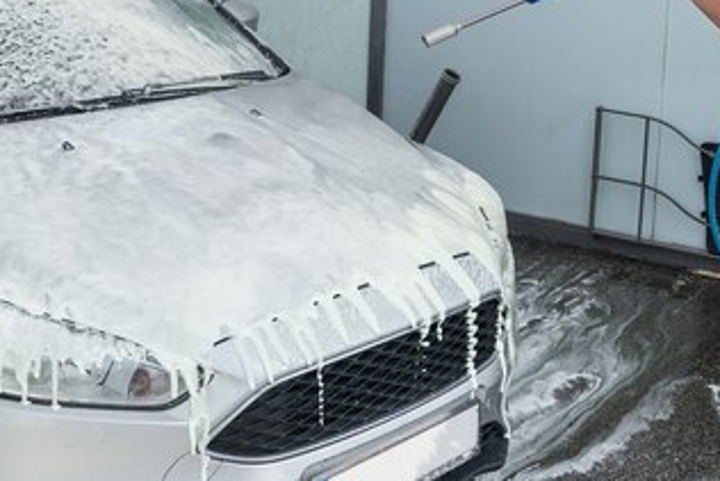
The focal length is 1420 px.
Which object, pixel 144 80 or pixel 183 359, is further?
pixel 144 80

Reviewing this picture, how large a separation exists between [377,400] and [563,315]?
2295 mm

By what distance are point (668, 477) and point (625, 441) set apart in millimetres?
244

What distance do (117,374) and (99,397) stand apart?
0.05 metres

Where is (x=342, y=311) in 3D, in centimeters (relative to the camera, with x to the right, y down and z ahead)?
(-3, 14, 281)

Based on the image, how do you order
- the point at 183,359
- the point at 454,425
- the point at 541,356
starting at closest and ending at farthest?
1. the point at 183,359
2. the point at 454,425
3. the point at 541,356

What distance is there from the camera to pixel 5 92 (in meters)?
3.27

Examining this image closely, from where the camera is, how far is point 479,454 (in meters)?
3.22

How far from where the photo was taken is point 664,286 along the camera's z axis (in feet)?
17.8

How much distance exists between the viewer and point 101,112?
10.9 feet

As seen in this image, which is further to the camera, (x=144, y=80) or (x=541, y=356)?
(x=541, y=356)

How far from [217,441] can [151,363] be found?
19cm

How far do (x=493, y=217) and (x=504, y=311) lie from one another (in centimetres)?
36

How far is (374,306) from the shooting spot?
2.86 meters

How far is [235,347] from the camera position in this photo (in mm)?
2640

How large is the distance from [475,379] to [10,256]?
105 cm

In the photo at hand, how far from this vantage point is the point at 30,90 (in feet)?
10.9

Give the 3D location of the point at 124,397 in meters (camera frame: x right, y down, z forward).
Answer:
(-0.43, 0.28, 2.57)

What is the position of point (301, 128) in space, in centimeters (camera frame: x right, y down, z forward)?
(-14, -28, 352)

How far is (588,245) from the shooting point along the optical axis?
19.0 feet

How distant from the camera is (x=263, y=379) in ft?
8.65

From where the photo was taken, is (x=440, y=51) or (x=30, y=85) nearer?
(x=30, y=85)

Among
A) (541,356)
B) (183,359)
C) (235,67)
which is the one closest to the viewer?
(183,359)
